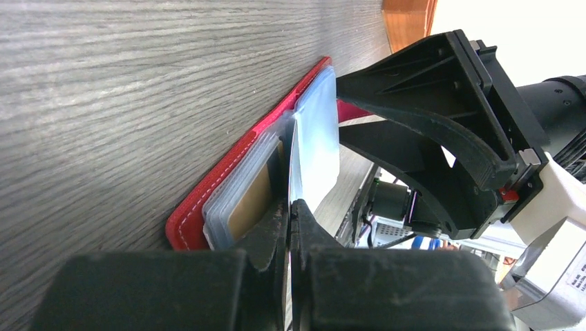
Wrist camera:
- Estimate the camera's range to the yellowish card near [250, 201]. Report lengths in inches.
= 4.7
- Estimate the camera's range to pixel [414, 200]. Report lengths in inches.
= 18.9
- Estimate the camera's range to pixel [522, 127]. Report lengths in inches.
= 5.8
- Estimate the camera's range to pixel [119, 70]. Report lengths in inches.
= 2.8
